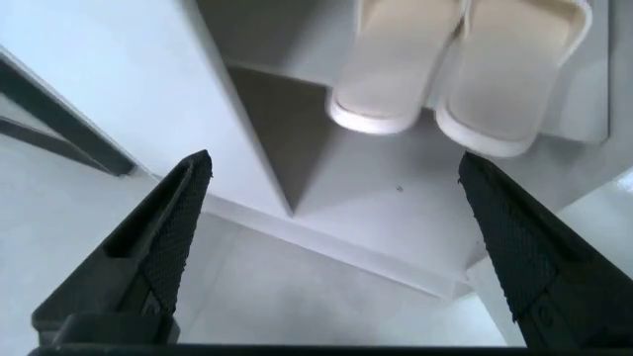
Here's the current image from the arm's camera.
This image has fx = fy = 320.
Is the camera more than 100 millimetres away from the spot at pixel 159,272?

No

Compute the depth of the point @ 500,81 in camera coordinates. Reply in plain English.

That's 206 millimetres.

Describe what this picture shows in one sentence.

A black two-fingered gripper is held open in front of a white shelf or cabinet, where a pair of pale items with rounded ends sits side by side near the top right.

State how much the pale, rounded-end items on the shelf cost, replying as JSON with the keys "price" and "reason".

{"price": null, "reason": "The photo shows no price, so the cost can't be told."}

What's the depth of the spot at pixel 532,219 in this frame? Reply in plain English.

It's roughly 85 millimetres from the lens.

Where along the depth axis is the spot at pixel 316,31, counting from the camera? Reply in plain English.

257 millimetres, roughly.

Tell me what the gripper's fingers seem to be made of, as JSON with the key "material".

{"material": "apparently black plastic or rubber"}

